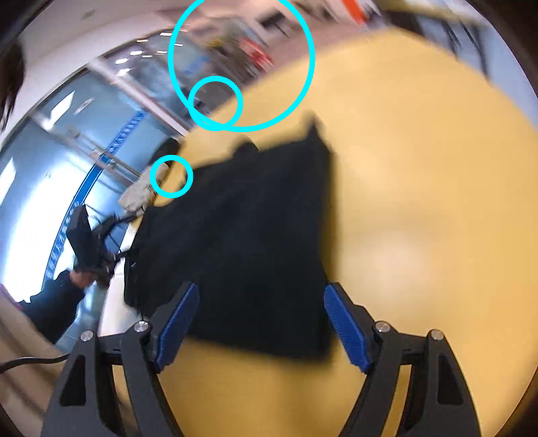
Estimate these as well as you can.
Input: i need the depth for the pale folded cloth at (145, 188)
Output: Estimated at 0.727 m.
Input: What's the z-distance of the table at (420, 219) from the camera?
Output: Its depth is about 0.162 m.
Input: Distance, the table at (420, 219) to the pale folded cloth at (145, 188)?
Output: Estimated: 0.856 m.
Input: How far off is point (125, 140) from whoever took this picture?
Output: Looks like 1.674 m.
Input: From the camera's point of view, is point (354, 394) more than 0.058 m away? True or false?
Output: true
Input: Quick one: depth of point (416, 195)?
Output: Roughly 0.173 m.
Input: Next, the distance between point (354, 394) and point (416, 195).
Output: About 0.203 m.
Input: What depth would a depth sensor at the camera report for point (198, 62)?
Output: About 2.714 m.
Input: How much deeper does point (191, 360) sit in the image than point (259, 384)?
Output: About 0.067 m.
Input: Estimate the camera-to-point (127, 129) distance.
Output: It's roughly 1.693 m from the lens.
